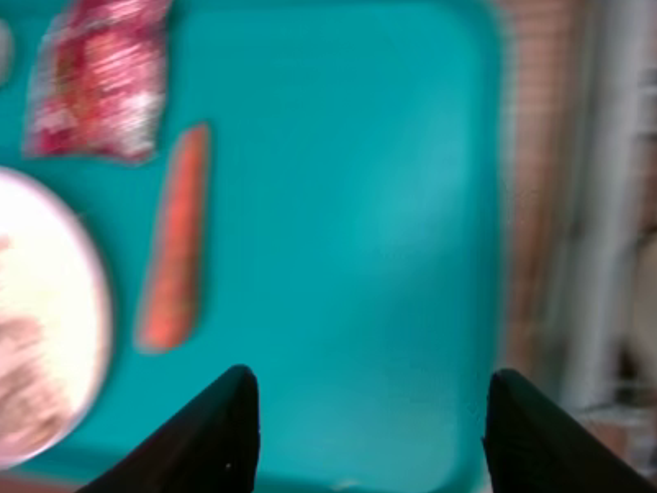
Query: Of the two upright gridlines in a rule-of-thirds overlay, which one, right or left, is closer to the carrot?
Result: left
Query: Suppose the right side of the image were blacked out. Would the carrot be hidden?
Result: no
